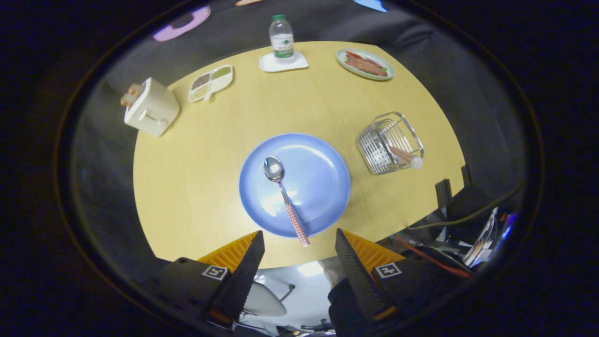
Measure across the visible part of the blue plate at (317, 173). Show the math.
Real size ≈ 19.2 cm
Edge pixels: (239, 185), (350, 185)
Size in pixels = 350 − 239 = 111 px
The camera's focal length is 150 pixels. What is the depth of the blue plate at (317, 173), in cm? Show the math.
Distance from the camera = focal length × real size ÷ size in pixels = 150 × 19.2 ÷ 111 = 25.9 cm
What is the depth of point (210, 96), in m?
0.313
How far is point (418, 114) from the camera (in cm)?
31.9
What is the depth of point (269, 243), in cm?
25.1
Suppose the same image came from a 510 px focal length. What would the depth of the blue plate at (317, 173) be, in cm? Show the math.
Distance from the camera = focal length × real size ÷ size in pixels = 510 × 19.2 ÷ 111 = 88.2 cm
